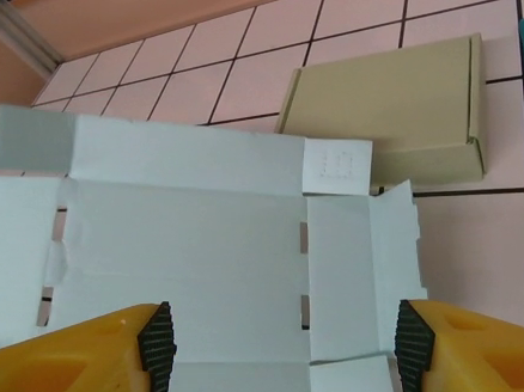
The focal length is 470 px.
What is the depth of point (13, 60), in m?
0.817
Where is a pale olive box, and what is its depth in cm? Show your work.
Position in the image: (410, 99)
Edges: (277, 123), (481, 107)
Size in pixels = √((481 − 277)² + (123 − 107)²) = 205 px
Real size ≈ 15.3 cm
Distance = focal length × real size / size in pixels = 470 × 15.3 / 205 = 35.1 cm
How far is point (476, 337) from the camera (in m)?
0.072
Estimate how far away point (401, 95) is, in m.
0.341
